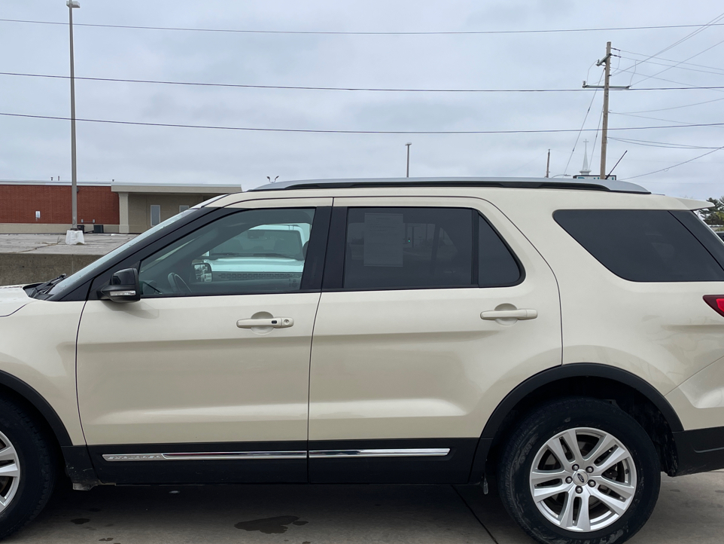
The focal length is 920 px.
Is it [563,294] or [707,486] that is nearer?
[563,294]

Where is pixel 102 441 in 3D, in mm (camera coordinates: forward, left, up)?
(4412, 1276, -834)

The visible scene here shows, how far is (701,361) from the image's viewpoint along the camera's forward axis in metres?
4.59

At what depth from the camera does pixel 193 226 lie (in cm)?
461

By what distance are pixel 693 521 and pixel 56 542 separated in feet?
11.5

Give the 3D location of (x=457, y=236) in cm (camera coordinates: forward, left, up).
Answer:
(467, -48, 17)

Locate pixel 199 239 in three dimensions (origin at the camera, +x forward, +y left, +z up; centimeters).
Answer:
(461, 82, 16)

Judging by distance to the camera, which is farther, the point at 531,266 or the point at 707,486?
the point at 707,486

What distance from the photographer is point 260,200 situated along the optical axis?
4708 millimetres

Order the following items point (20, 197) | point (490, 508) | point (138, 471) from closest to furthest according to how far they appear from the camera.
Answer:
point (138, 471) < point (490, 508) < point (20, 197)

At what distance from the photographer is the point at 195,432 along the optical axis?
4.41m

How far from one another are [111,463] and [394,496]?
192 centimetres

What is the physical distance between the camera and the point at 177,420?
4.41 metres

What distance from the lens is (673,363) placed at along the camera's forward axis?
15.0 ft

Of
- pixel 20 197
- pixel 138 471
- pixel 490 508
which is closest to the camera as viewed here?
pixel 138 471

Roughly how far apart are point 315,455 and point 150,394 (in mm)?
864

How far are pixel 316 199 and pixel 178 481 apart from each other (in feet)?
5.20

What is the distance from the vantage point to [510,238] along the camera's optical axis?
467 centimetres

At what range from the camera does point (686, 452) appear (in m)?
4.58

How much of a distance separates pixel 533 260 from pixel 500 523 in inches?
59.7

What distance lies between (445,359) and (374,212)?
0.84 meters

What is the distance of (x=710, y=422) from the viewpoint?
458cm

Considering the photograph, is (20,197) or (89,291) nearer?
(89,291)
